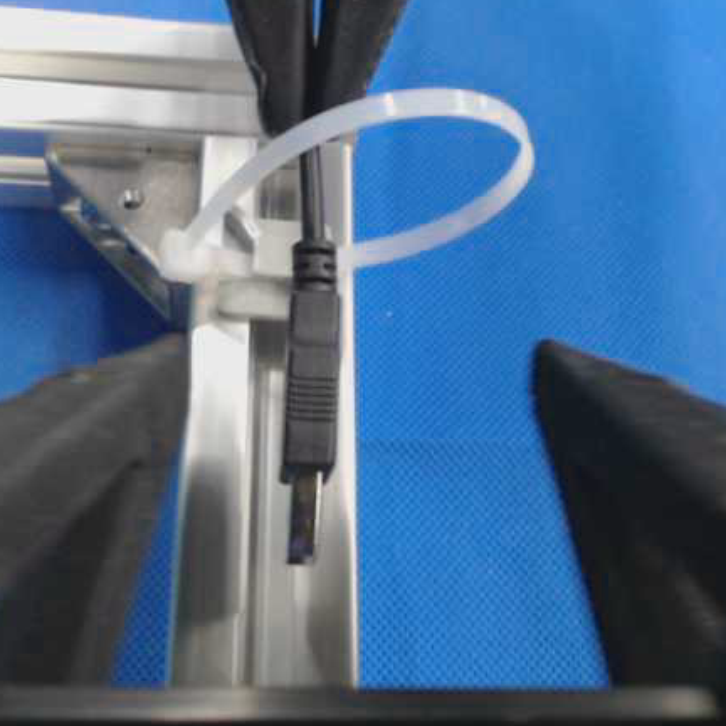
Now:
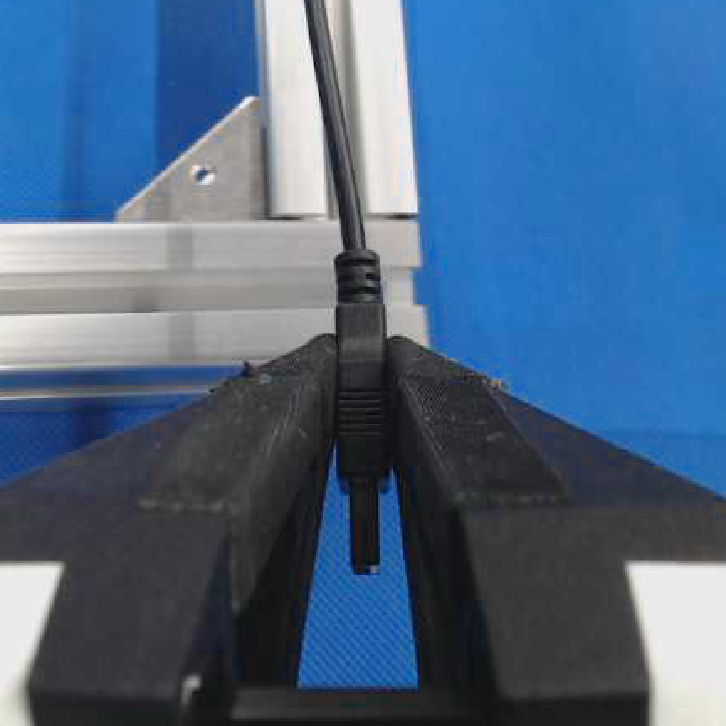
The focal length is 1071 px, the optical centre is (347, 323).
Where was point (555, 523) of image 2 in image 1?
on the gripper
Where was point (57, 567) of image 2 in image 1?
moved
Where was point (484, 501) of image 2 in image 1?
on the gripper
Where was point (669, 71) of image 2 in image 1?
out of view
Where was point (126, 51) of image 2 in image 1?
out of view
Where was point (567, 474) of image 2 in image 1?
on the gripper
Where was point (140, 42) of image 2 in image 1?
out of view
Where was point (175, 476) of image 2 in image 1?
on the gripper
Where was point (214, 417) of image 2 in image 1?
on the gripper
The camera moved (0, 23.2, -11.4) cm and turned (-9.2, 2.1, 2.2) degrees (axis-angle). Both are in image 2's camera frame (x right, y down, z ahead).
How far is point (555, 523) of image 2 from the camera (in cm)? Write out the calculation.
Match in image 1: it moves with the camera, so can't triangulate
Estimated depth ~ 7.3 cm
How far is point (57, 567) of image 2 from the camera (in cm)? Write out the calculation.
Match in image 1: it moved, so can't triangulate
Estimated depth ~ 6.9 cm
